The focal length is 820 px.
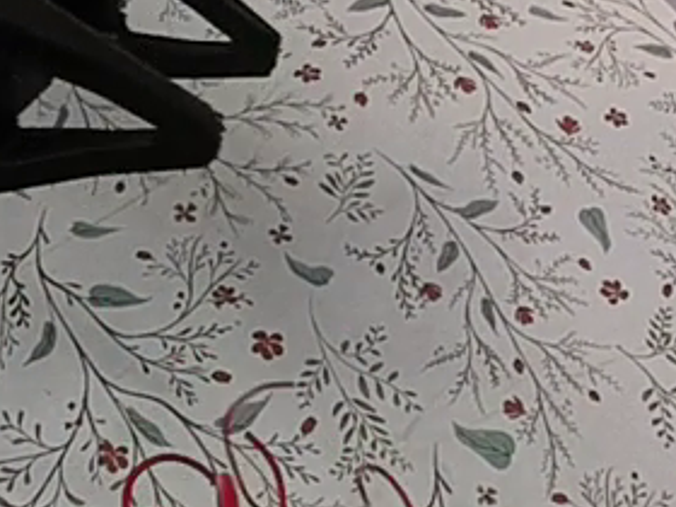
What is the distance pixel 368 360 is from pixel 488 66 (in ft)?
0.795

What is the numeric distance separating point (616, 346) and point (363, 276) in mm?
147

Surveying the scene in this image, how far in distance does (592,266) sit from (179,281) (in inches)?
9.23

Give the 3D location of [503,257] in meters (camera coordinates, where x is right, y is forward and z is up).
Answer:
(0.094, 0.461, -0.003)

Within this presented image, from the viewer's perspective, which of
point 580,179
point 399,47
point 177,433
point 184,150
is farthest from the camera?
point 399,47

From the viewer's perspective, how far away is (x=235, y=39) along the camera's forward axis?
0.806 feet

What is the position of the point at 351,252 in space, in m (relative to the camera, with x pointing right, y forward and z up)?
(0.007, 0.451, 0.001)

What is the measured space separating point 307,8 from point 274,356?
0.271 meters

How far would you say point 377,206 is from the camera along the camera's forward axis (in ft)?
1.547

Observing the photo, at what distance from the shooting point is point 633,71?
56.9 cm

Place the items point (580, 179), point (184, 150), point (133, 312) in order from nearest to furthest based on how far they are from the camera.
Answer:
point (184, 150) < point (133, 312) < point (580, 179)

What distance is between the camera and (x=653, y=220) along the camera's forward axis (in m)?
0.491

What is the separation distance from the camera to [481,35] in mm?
569

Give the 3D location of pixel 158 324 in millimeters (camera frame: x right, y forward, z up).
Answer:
(-91, 412, -37)

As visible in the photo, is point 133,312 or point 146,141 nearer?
point 146,141

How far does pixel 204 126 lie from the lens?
20.9 cm

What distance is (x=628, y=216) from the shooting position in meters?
0.490

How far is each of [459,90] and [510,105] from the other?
0.115 ft

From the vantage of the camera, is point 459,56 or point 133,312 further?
point 459,56

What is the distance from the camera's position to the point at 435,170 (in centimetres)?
49.1

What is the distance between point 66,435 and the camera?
1.216 feet

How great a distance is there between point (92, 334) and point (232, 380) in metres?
0.075
